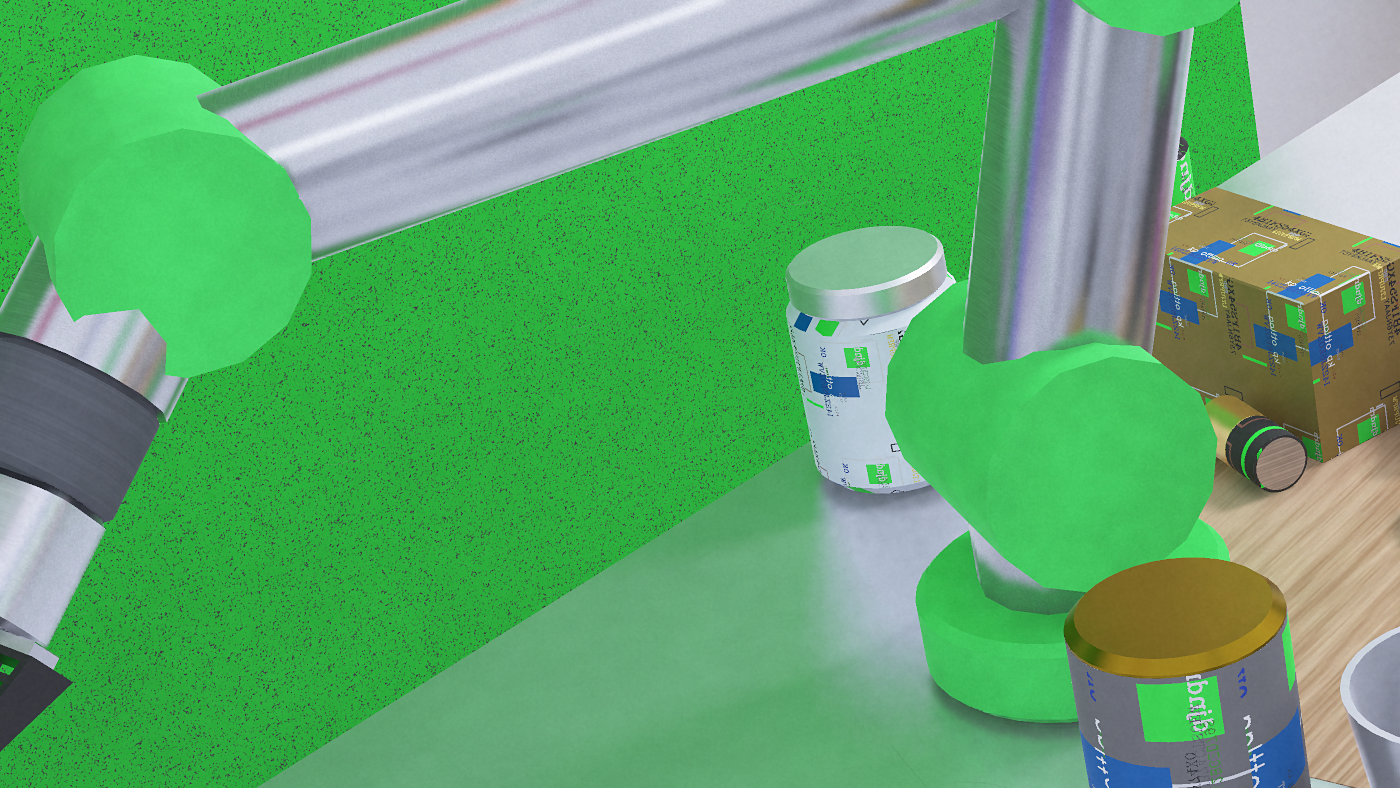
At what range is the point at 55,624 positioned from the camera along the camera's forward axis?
117.6 centimetres

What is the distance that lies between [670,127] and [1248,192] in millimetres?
557

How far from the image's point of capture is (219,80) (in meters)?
1.426

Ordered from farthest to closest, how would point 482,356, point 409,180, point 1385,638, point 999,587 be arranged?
point 482,356 → point 999,587 → point 409,180 → point 1385,638

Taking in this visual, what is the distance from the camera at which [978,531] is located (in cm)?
122.8

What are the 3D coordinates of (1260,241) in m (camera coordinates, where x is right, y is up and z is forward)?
(0.243, 0.066, 1.421)

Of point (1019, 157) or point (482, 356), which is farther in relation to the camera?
point (482, 356)

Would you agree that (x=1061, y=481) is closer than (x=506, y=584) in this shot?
Yes

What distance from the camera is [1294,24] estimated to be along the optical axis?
4.164 metres

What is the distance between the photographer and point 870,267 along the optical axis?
141.6 centimetres

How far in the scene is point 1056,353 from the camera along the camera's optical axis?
1202 millimetres

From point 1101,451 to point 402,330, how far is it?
431 millimetres

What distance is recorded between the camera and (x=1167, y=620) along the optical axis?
1080mm

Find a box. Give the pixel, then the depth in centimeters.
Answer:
(1283, 318), 137.2 centimeters

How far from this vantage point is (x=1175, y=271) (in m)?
1.425

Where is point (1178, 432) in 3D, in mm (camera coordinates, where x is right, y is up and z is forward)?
(177, -14, 1211)

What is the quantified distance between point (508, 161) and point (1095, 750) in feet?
0.981

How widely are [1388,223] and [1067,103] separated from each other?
0.470 metres
